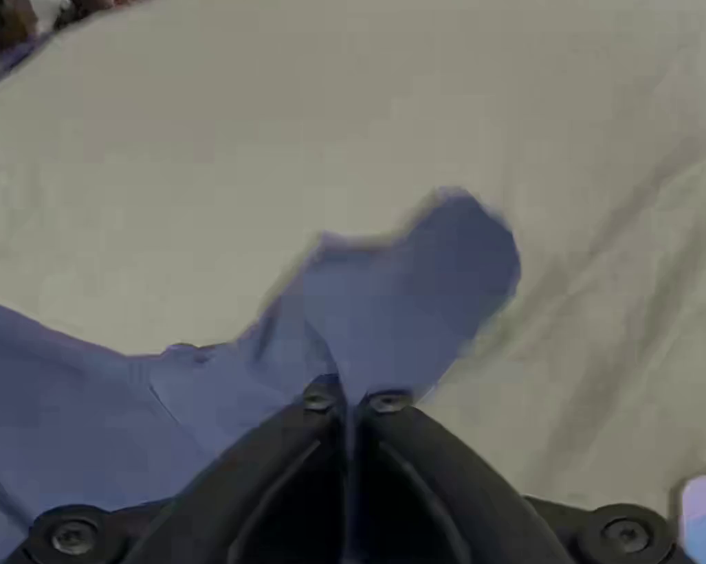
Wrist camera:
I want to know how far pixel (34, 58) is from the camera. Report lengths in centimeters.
70.5 centimeters
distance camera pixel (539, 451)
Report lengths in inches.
6.8 inches
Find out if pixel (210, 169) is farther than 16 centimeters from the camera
yes
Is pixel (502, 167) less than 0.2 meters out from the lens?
no
